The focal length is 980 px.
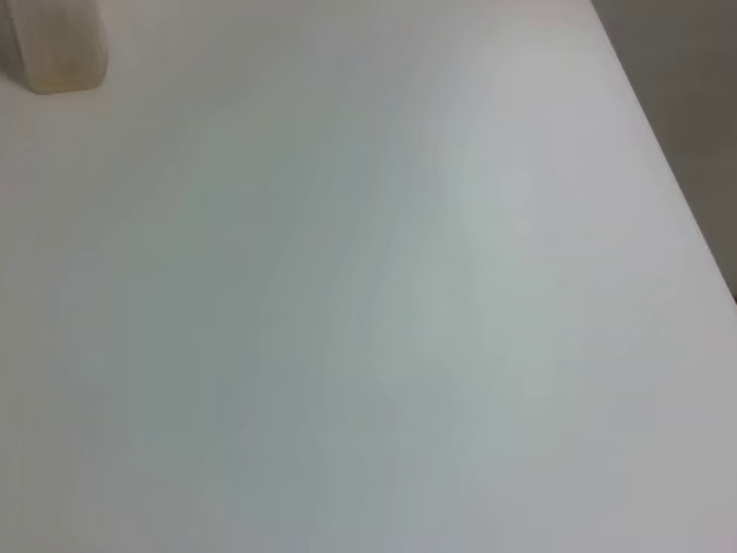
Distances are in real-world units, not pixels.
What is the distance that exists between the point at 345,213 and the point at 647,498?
181 mm

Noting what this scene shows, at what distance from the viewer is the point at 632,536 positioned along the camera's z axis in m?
0.360

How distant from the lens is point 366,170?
0.478 meters

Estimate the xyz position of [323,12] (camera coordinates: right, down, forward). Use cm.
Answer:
(-2.6, -14.9, 55.9)

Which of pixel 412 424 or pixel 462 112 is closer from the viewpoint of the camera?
pixel 412 424

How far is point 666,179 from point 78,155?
28.7cm

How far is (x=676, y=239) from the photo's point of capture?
46.9cm

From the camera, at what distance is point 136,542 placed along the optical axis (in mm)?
337

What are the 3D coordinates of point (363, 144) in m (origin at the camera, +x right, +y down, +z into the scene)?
(-0.002, -0.066, 0.490)

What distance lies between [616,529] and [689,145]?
859 millimetres

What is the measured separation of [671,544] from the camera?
0.360 m

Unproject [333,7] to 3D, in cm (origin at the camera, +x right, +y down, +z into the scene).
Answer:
(-2.0, -15.2, 56.2)

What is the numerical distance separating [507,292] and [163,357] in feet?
0.497

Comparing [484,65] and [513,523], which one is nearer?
[513,523]

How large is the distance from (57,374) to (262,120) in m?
0.177

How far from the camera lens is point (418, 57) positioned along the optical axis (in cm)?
54.2

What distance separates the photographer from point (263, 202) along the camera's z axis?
457 millimetres

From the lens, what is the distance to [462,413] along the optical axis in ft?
1.272

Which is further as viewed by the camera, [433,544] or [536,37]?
[536,37]

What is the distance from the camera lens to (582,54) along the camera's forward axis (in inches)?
22.11

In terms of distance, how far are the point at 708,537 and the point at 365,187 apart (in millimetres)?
214
